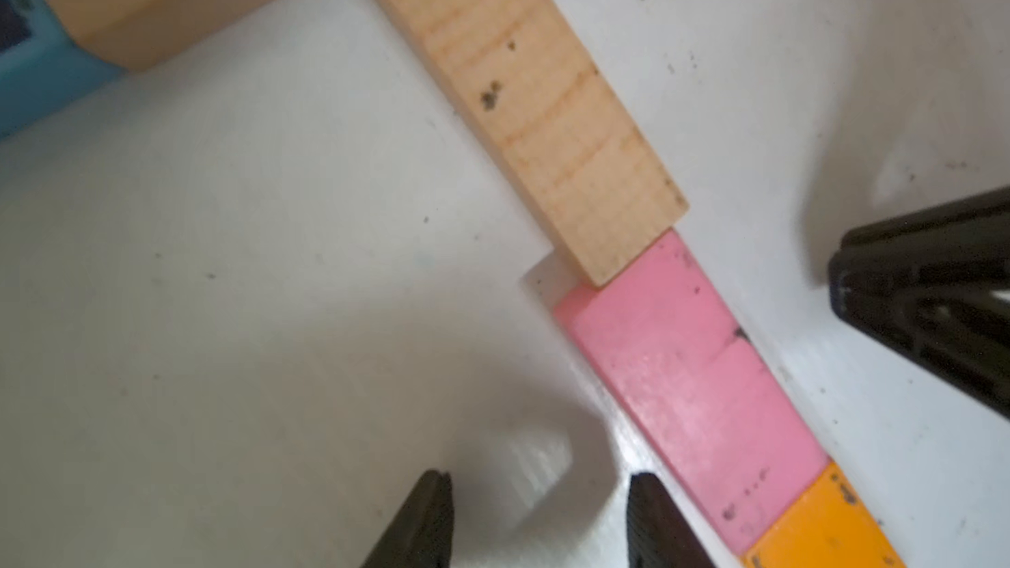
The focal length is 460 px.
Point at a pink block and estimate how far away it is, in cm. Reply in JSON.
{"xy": [661, 338], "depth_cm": 9.0}
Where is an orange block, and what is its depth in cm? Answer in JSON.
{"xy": [825, 564], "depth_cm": 9.8}
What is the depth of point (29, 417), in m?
0.078
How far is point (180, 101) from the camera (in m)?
0.081
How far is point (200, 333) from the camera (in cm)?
8.2
